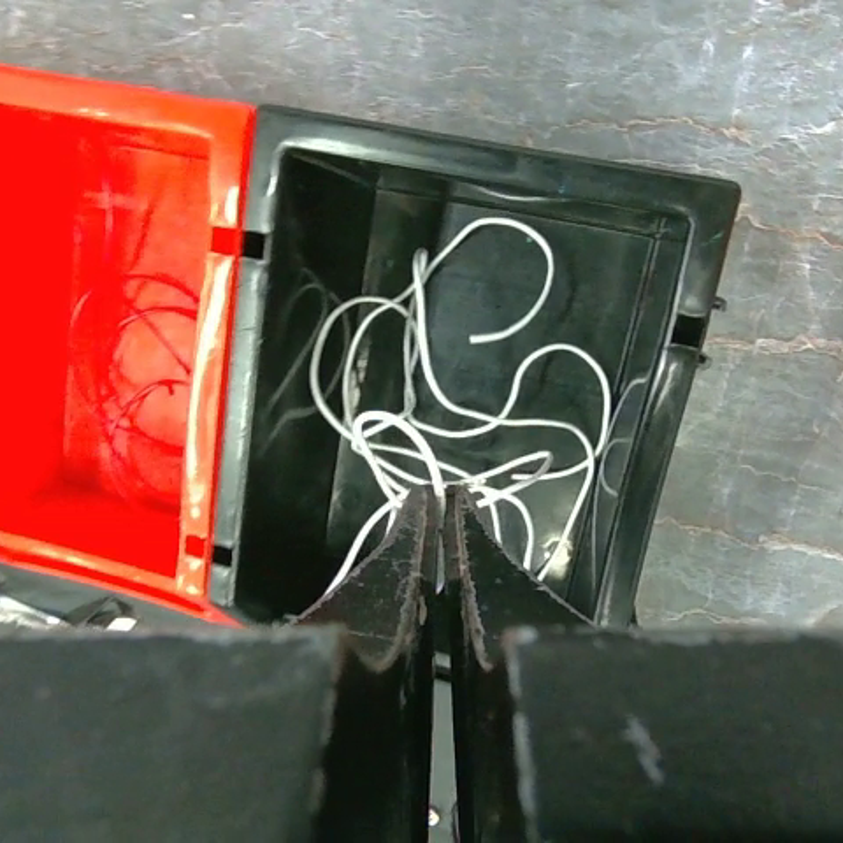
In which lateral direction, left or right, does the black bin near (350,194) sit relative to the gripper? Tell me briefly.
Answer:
Pretty sure it's left.
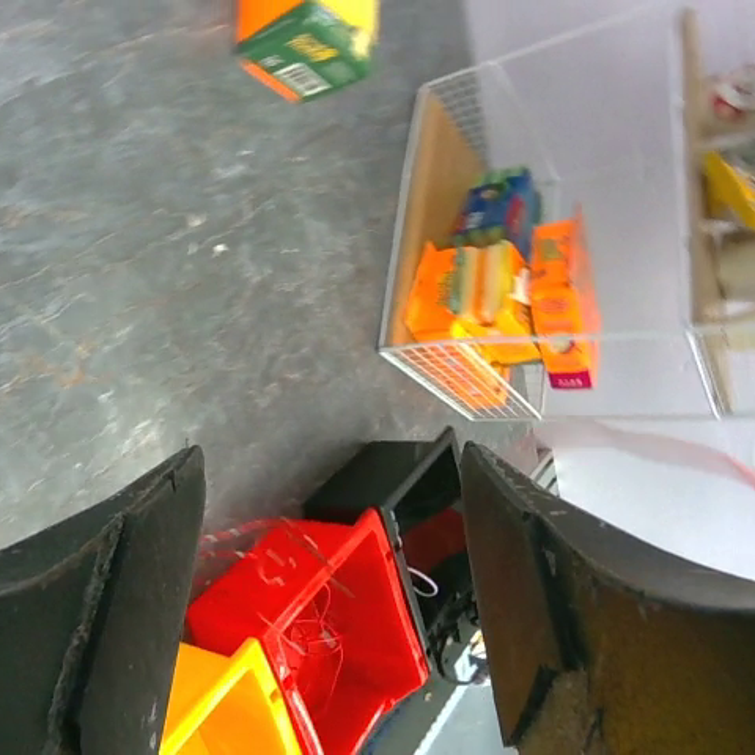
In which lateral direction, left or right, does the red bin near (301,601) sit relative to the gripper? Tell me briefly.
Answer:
Pretty sure it's left.
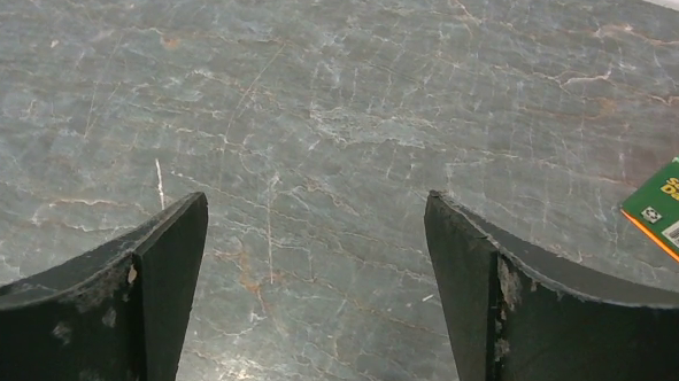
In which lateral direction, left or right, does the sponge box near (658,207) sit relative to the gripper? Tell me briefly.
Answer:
Pretty sure it's right.
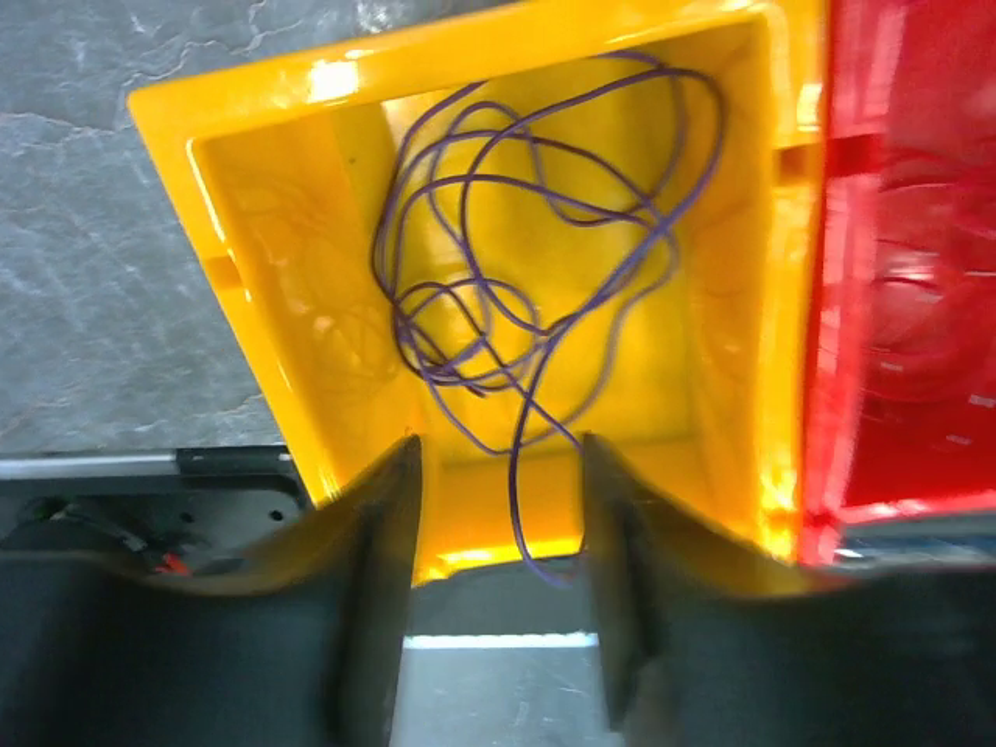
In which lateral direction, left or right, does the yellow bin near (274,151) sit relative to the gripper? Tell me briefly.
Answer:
Pretty sure it's left.
